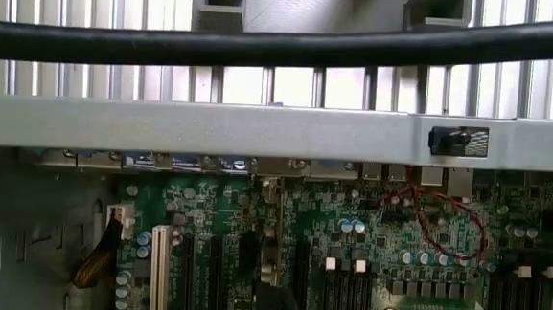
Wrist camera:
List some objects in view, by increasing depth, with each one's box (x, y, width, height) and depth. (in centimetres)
1. brown cable bundle: [72, 217, 51, 71], 21.0 cm
2. white connector slot: [105, 203, 30, 37], 25.5 cm
3. blue capacitor: [353, 219, 13, 14], 26.4 cm
4. blue capacitor: [337, 218, 17, 15], 26.6 cm
5. red wire: [374, 166, 112, 94], 26.9 cm
6. blue capacitor: [136, 232, 15, 14], 27.0 cm

